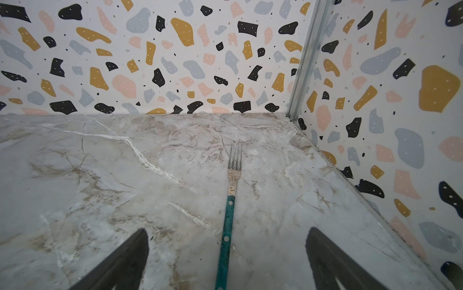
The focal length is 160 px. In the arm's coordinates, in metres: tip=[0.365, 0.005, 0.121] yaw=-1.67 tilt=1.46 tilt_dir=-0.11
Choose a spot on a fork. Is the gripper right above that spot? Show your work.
Fork: pixel (234, 173)
Spot straight below the gripper: below the picture
Offset right in the picture ≈ 0.020 m
Offset up in the picture ≈ 0.163 m
Picture right, in the arm's axes = (cos(yaw), sin(yaw)) = (cos(-1.67), sin(-1.67)) = (-0.099, -0.995)
Picture up, in the arm's axes = (-sin(yaw), cos(yaw)) = (0.995, -0.099)
Move = offset right * picture right + offset up * picture up = 0.020 * (-0.099, -0.995) + 0.163 * (0.995, -0.099) = (0.160, -0.036) m
New position = tip + move = (0.365, 0.005) + (0.160, -0.036) = (0.525, -0.031) m
Distance to move = sqrt(0.160^2 + (-0.036)^2) = 0.164 m
Lined up (within 0.02 m)? 0.164 >= 0.02, so no
